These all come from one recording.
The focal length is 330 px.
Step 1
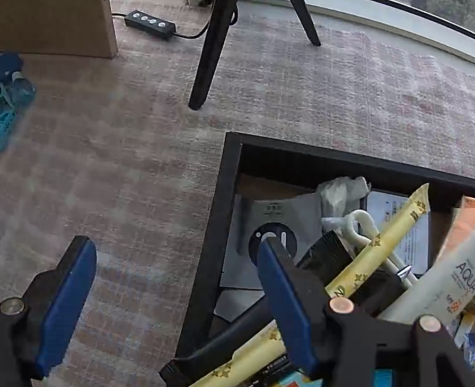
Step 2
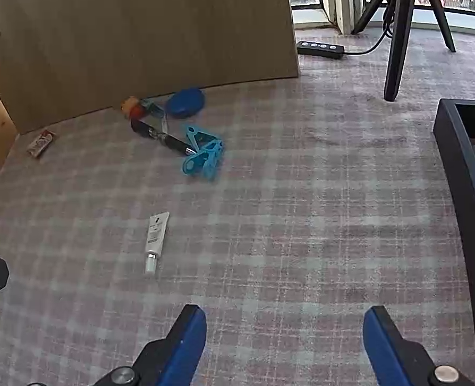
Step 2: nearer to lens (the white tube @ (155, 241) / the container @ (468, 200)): container
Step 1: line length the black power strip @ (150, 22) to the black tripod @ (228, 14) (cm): 13.9
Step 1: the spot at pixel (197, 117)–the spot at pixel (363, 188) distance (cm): 16.5
